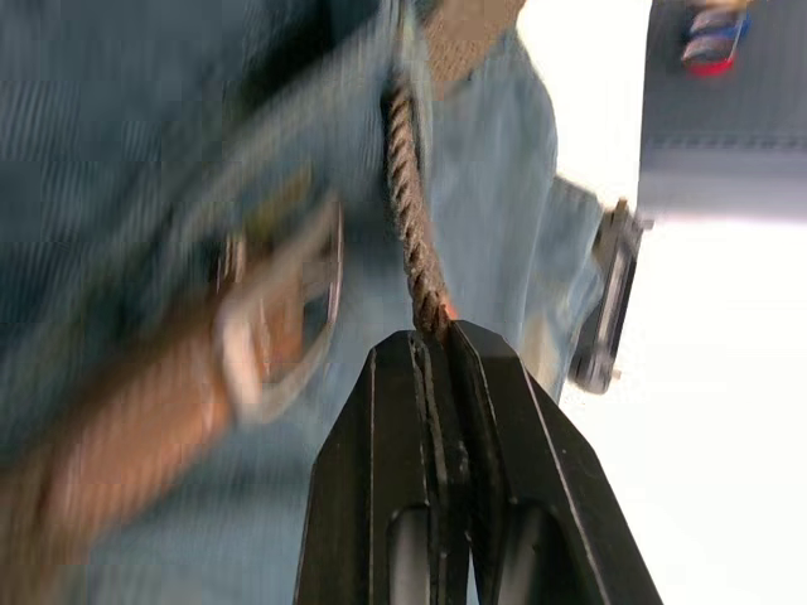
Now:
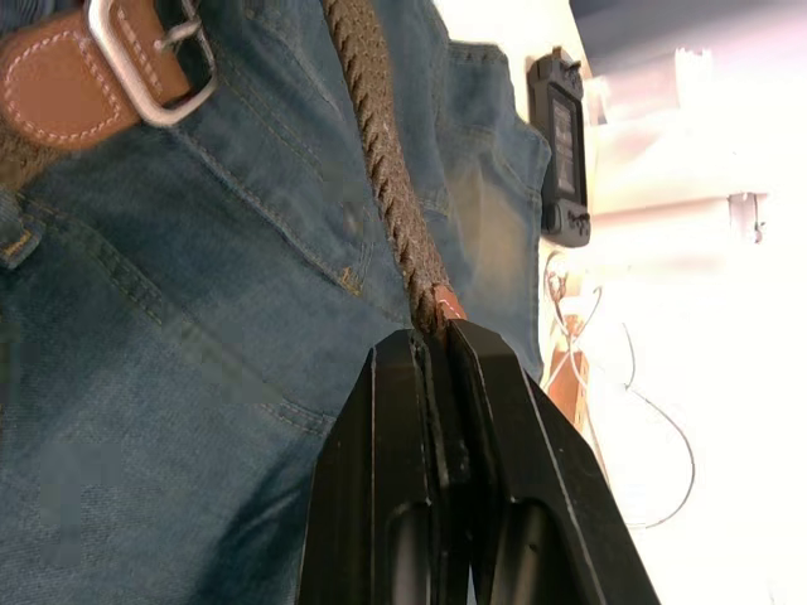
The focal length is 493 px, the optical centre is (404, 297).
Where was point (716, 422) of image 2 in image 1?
out of view
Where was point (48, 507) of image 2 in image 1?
out of view
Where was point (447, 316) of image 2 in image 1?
on the gripper
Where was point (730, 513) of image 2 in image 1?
out of view
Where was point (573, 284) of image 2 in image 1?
hidden
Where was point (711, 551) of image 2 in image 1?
out of view
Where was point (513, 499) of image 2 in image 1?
on the gripper
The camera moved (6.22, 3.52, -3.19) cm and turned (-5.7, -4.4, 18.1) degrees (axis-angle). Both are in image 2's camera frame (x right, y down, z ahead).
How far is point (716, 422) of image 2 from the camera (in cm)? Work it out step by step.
Match in image 1: out of view, so can't triangulate
Depth ≈ 51.4 cm
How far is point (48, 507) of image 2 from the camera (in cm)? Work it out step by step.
Match in image 1: out of view, so can't triangulate
Depth ≈ 14.0 cm
